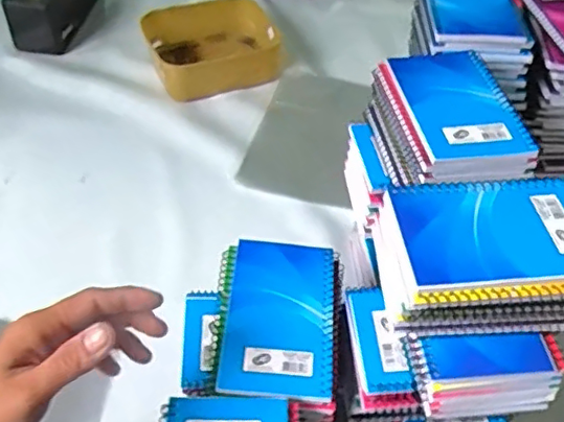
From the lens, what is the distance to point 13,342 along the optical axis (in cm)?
35.0

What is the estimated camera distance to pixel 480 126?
0.451 meters

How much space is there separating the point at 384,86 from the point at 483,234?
17.2cm

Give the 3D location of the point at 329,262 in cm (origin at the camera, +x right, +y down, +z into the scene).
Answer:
(3.9, 4.2, 50.2)

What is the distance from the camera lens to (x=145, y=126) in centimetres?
83.5

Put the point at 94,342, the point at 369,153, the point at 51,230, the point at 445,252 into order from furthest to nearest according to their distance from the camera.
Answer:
the point at 51,230 > the point at 369,153 > the point at 445,252 > the point at 94,342

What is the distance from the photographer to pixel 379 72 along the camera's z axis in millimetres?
507

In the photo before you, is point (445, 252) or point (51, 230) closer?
point (445, 252)

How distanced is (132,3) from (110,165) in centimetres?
44.3

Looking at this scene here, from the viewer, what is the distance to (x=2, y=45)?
37.06 inches

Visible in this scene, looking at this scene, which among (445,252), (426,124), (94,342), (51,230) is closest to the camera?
(94,342)

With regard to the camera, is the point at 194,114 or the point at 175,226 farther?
the point at 194,114

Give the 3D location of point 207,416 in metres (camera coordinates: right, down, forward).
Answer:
(-0.050, 0.138, 0.415)

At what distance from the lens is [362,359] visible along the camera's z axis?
0.451 meters

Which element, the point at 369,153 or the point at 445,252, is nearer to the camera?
the point at 445,252

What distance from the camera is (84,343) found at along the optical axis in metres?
0.339

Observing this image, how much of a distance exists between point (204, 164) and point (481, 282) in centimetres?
50.2

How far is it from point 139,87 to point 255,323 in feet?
1.752

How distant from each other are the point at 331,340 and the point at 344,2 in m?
0.794

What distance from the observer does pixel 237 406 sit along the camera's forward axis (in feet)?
1.379

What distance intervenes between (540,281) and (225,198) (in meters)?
0.474

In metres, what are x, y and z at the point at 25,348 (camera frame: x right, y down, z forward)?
(-0.144, 0.077, 0.347)

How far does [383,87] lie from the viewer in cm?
50.3
